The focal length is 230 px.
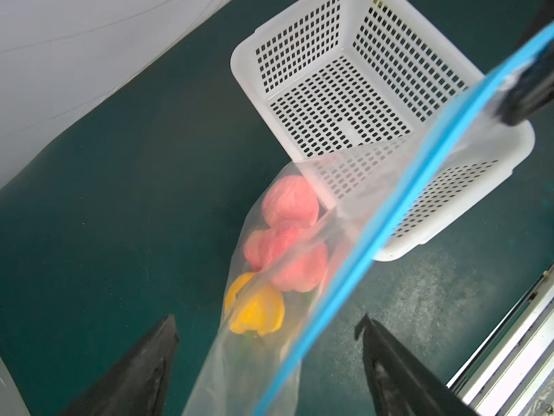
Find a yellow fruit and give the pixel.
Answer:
(255, 309)

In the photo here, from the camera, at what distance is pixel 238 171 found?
1.320ft

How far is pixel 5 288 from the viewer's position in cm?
37.5

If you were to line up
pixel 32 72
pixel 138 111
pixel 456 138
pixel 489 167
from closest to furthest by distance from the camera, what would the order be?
1. pixel 456 138
2. pixel 489 167
3. pixel 32 72
4. pixel 138 111

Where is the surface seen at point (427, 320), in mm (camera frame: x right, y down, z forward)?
(222, 155, 354)

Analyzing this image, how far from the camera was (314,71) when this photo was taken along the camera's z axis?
42.4 centimetres

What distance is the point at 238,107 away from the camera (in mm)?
424

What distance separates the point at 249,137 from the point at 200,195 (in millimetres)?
129

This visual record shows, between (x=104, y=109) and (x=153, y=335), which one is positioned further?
(x=104, y=109)

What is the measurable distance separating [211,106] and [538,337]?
24.04 inches

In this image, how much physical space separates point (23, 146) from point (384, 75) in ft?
2.09

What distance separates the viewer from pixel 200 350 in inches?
13.99

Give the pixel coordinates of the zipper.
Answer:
(409, 187)

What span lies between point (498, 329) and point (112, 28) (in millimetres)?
737

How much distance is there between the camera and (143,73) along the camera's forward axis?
1.452 ft

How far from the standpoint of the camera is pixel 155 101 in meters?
0.43

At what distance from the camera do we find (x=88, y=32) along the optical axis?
0.35 m

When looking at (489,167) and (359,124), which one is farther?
(359,124)

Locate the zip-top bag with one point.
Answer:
(247, 378)

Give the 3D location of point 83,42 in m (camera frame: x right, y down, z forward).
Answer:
(-0.305, -0.244, 0.351)
